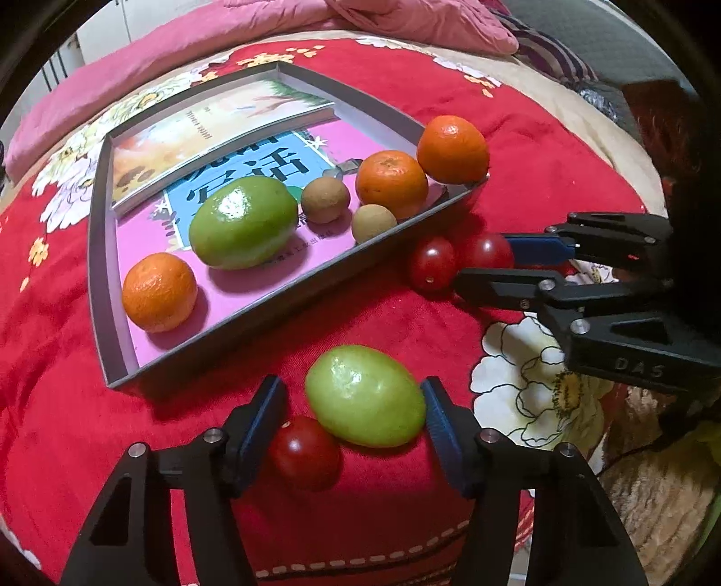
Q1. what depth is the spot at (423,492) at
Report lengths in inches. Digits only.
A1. 4

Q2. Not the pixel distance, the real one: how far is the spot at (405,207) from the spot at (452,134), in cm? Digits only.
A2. 5

